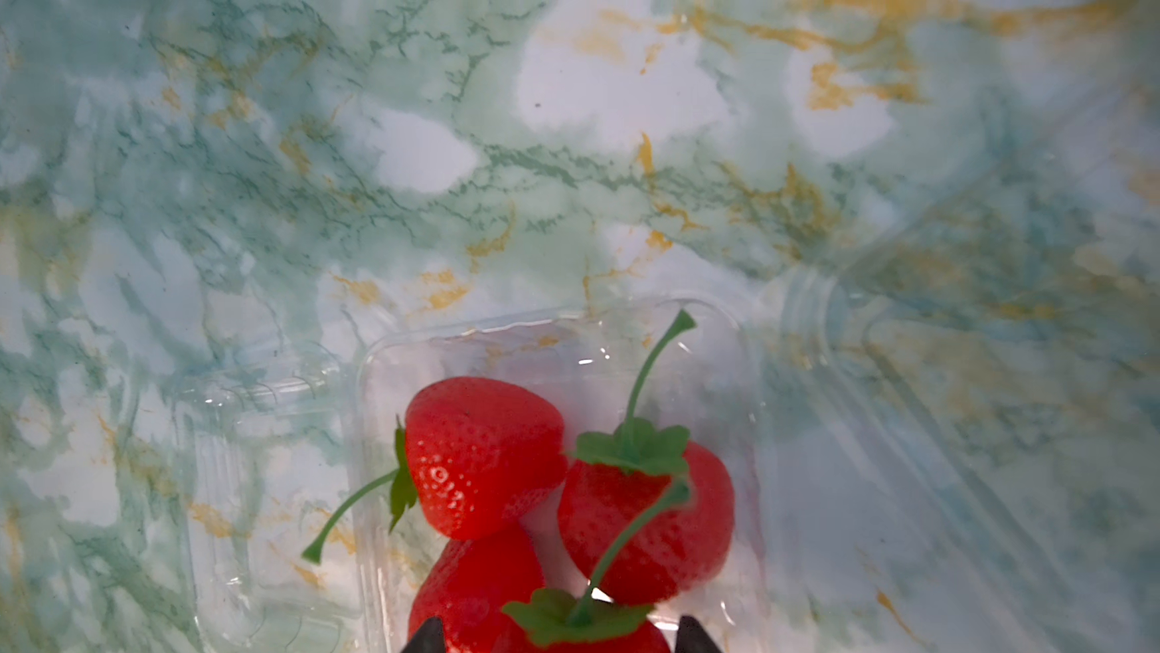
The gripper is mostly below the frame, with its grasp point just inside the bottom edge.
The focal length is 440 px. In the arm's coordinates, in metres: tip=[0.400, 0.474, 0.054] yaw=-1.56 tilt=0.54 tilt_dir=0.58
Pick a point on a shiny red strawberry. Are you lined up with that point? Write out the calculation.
Shiny red strawberry: pixel (485, 572)
Going straight down, the gripper lands at: (549, 642)
Offset right in the image ≈ -0.021 m
Offset up in the image ≈ 0.007 m
Image right, in the arm's axes = (cos(yaw), sin(yaw)) = (cos(-1.56), sin(-1.56)) = (0.011, -1.000)
Image up, in the arm's axes = (-sin(yaw), cos(yaw)) = (1.000, 0.011)
Move = offset right · image right + offset up · image up = -0.021 · (0.011, -1.000) + 0.007 · (1.000, 0.011) = (0.007, 0.021) m
New position = tip + move = (0.400, 0.474) + (0.007, 0.021) = (0.407, 0.495) m
Length of the move = √(0.007² + 0.021²) = 0.022 m
Lined up (within 0.02 m)? 0.022 ≥ 0.02, so no
